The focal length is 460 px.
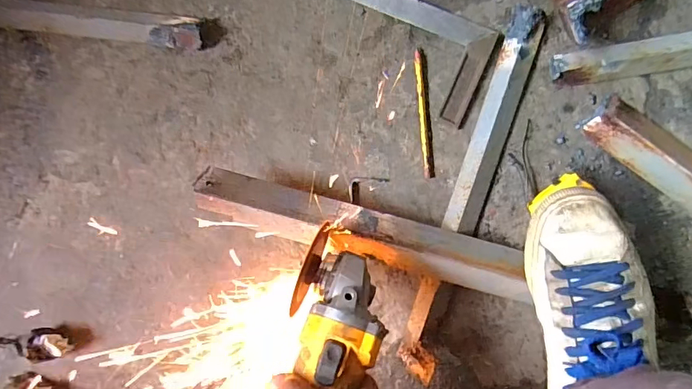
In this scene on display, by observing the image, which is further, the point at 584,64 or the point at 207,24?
the point at 207,24

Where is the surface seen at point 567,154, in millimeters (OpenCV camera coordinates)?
(244, -44, 484)

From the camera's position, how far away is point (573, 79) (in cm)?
47.8

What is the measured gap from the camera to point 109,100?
0.568 metres

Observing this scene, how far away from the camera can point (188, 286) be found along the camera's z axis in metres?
0.568

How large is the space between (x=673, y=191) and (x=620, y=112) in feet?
0.332

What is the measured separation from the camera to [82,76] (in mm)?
578

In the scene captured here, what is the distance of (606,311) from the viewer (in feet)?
1.283

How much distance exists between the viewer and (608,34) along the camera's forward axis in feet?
1.549

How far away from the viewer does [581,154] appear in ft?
1.575

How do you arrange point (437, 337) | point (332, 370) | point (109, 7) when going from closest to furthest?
point (332, 370), point (437, 337), point (109, 7)

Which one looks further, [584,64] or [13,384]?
[13,384]

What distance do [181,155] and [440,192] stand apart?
303 millimetres

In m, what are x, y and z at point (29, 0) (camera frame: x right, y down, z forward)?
(-0.376, -0.233, 0.592)

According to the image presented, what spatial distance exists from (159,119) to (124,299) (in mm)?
222

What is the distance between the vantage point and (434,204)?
20.18 inches

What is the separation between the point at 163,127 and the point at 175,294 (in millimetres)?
198

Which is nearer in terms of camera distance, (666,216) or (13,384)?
(666,216)

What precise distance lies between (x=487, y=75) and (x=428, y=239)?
0.191 metres

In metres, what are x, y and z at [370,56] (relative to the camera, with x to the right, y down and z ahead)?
(0.030, -0.156, 0.517)

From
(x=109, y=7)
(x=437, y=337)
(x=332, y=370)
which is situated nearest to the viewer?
(x=332, y=370)

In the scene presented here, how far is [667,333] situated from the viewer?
47.1 centimetres

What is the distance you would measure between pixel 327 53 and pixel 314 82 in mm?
36
